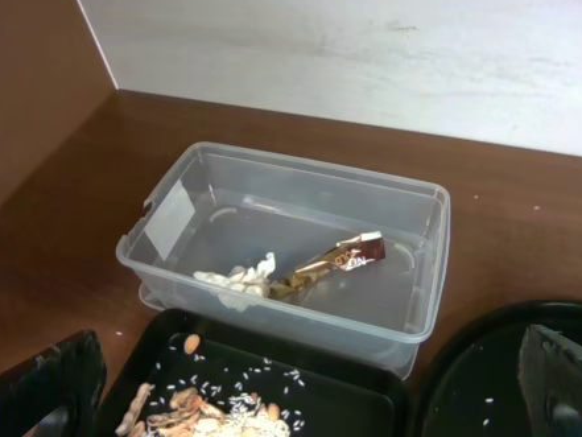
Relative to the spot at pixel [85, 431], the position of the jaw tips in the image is higher.
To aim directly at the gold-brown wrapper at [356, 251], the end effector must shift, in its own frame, down.
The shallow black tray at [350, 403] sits 36 centimeters from the gripper's fingertips.
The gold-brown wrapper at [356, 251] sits 41 centimeters from the gripper's fingertips.
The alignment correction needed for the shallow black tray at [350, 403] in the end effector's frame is 3 centimeters to the right and 29 centimeters down.
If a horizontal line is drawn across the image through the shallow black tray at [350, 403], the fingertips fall above it.
